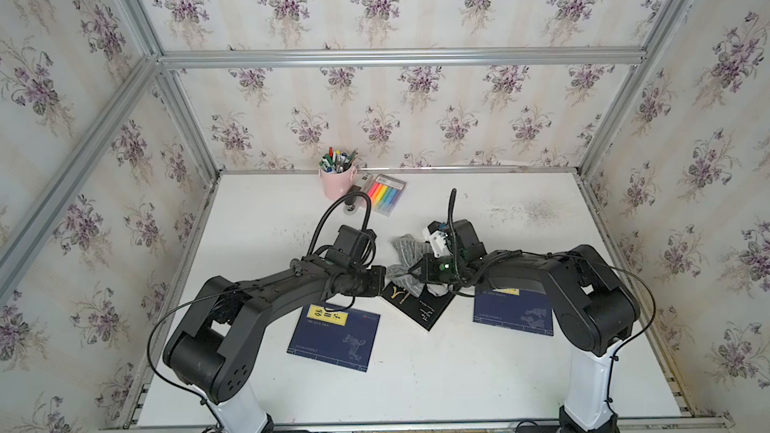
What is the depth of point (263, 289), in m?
0.53
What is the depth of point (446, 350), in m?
0.88
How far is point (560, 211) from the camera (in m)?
1.15
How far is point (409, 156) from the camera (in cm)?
125.2
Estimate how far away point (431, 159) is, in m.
1.27
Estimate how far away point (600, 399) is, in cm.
60.3
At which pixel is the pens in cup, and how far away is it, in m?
(335, 161), 1.127 m
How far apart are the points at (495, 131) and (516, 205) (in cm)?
23.8
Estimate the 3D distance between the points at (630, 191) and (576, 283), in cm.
64.8
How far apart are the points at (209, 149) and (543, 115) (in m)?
1.01
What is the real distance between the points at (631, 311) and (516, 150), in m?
0.79
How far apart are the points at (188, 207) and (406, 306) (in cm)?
71.1
